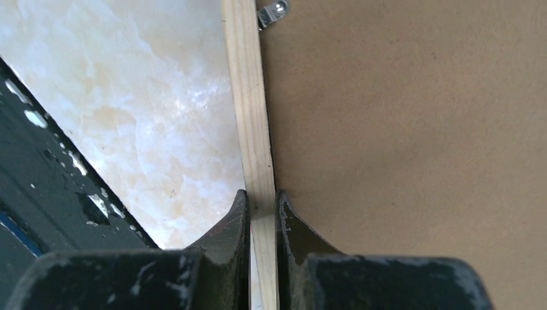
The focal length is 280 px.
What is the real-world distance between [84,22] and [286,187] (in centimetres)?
14.0

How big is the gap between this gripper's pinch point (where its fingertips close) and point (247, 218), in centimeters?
4.8

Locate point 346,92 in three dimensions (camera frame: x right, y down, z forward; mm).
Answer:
(40, -35, 153)

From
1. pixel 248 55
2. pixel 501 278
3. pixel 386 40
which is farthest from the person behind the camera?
pixel 501 278

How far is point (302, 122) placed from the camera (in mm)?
156

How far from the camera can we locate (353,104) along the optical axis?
155 millimetres

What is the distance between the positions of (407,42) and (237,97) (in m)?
0.10

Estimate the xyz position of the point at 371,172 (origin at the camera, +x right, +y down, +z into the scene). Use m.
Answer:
(0.059, 0.009, 0.168)

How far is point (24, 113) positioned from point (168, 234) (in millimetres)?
107

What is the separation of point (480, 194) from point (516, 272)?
0.07 m

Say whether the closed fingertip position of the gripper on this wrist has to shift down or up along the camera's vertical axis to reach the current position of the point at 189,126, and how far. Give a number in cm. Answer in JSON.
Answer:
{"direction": "up", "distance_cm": 3.8}

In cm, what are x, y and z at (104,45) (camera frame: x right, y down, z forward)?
(-9.1, -5.9, 14.7)

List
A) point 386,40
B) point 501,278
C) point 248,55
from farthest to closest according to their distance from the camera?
1. point 501,278
2. point 386,40
3. point 248,55

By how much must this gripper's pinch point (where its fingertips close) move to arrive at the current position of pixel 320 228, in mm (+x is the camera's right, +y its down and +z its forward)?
(33, 25, 28)

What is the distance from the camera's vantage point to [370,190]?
171 mm

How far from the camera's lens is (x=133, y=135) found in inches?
6.37

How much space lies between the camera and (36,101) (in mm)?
155

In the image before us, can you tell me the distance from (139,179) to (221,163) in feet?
0.17

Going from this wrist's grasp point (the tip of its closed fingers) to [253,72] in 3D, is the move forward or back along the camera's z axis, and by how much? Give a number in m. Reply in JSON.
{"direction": "back", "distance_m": 0.024}

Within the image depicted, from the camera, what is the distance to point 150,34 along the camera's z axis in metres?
0.15

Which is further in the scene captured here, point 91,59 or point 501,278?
point 501,278

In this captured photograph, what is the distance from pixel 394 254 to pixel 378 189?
0.05 meters

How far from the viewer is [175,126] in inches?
6.32

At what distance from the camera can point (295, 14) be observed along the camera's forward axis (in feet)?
0.46

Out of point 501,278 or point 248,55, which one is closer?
point 248,55

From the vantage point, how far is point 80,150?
0.16 meters
